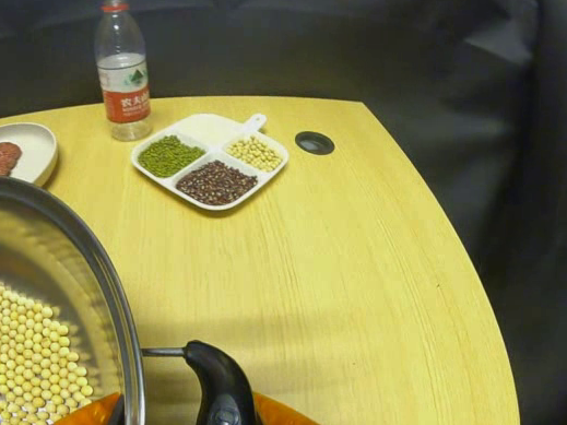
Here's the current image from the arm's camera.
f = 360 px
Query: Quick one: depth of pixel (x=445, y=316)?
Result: 12.0 in
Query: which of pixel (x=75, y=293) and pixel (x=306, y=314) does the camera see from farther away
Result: pixel (x=306, y=314)
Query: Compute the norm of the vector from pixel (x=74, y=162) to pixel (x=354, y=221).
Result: 13.6 in
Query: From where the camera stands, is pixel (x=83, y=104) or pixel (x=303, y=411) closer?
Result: pixel (x=303, y=411)
